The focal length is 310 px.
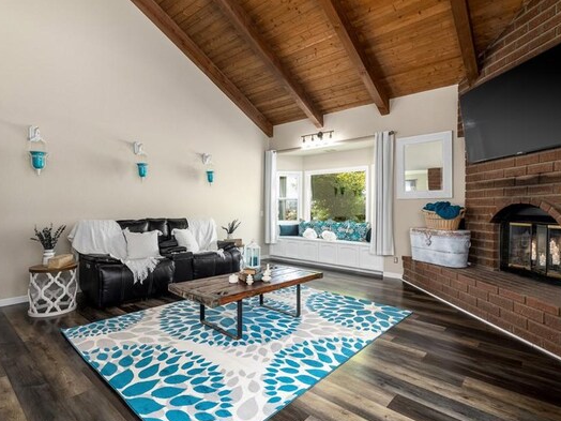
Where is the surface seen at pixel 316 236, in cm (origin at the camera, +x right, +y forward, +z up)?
(74, 642, -52)

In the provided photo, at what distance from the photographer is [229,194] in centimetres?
607

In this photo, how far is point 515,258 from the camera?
3.53 metres

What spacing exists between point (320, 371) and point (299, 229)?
4.68m

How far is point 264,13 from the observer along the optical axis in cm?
425

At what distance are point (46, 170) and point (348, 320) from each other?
157 inches

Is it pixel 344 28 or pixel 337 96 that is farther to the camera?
pixel 337 96

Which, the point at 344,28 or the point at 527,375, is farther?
the point at 344,28

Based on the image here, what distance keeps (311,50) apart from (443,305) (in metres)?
3.89

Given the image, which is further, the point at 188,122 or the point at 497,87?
the point at 188,122

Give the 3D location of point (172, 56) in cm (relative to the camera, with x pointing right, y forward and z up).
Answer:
(-178, 515, 255)

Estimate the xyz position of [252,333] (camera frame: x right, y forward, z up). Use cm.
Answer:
(-25, 278, -109)

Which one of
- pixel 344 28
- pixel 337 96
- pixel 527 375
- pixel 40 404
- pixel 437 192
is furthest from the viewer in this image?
pixel 337 96

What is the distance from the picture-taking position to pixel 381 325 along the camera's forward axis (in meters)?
2.99

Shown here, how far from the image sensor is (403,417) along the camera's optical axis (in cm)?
171

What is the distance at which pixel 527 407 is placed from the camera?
179 centimetres

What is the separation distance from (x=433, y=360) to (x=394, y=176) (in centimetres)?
324

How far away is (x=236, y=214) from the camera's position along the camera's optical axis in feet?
20.3

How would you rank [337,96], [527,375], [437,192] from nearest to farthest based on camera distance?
[527,375]
[437,192]
[337,96]

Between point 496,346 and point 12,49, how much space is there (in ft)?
19.0

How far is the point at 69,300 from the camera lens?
3.49 meters

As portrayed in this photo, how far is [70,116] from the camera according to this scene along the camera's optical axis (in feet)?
13.3

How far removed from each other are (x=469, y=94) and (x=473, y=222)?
62.5 inches
